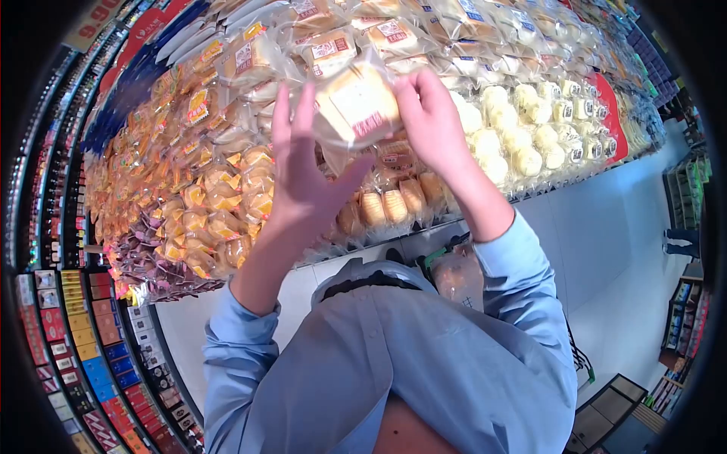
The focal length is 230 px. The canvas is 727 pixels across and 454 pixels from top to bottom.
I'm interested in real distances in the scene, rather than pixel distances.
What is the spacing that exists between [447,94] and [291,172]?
0.600 feet

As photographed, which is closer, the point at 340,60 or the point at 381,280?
the point at 340,60

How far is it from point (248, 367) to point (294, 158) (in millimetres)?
280

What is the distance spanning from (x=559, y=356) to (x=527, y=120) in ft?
1.65

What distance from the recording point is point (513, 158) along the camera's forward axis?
0.38 metres

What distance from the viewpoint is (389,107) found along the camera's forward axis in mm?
220

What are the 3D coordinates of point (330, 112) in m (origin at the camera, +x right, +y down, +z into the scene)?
(-0.032, -0.127, 0.215)

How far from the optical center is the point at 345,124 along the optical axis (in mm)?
221

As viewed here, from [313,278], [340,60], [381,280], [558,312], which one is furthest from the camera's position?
[313,278]

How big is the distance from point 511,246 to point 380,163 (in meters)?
0.28

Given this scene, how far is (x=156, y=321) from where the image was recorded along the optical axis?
201.5 centimetres

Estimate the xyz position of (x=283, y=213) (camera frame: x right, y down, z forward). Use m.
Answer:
(-0.083, -0.023, 0.240)

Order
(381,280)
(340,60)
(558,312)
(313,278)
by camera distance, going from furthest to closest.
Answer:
(313,278), (381,280), (340,60), (558,312)

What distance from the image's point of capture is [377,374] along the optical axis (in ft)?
0.75

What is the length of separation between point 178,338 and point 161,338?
671 mm

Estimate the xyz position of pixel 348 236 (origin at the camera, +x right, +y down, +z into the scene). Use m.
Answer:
(-0.024, 0.001, 0.455)

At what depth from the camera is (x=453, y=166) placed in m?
0.22

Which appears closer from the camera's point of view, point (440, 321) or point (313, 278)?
point (440, 321)

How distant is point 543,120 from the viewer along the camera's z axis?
1.177 feet

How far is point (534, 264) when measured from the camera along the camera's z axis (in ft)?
0.88

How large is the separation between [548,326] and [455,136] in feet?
0.87

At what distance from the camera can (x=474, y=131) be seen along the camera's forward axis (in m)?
0.41
